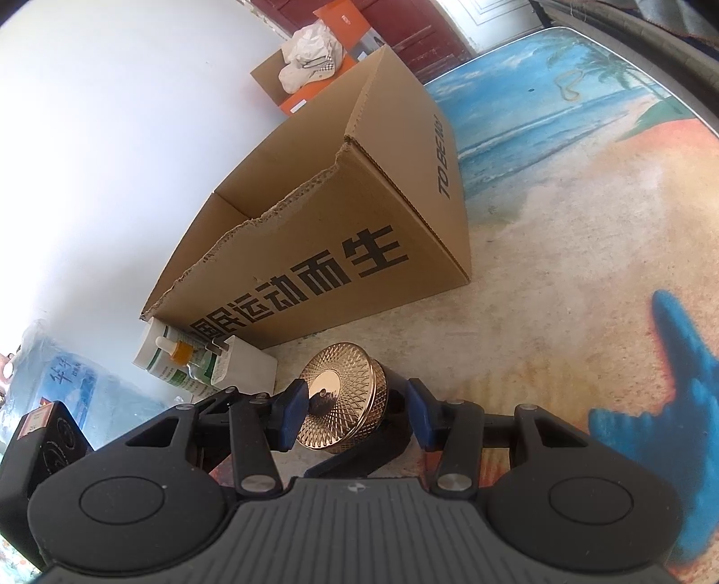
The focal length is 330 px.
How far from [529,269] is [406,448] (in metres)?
0.114

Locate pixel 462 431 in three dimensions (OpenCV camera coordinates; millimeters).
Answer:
(26, 31, 77)

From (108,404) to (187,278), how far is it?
47.6 centimetres

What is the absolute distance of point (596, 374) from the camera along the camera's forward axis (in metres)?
0.115

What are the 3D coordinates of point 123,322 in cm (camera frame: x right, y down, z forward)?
(-61.9, 4.3, 73.6)

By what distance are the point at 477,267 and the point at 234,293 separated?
16.4cm

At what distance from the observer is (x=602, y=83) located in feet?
0.599

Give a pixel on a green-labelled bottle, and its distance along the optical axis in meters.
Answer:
(166, 355), 0.268 meters

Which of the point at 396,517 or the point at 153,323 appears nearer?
the point at 396,517

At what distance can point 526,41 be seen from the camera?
1.005 ft

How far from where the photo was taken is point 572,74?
214 millimetres

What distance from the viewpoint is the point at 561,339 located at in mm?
135

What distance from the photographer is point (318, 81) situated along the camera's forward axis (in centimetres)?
107.4

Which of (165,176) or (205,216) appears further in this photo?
(165,176)

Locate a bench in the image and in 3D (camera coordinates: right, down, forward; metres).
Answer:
(561, 215), at (0.121, -0.053, 0.166)

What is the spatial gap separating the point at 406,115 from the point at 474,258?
0.104 meters

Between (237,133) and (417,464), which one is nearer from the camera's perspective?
(417,464)

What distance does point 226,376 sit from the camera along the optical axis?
0.788 ft

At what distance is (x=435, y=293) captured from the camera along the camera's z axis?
0.202 m
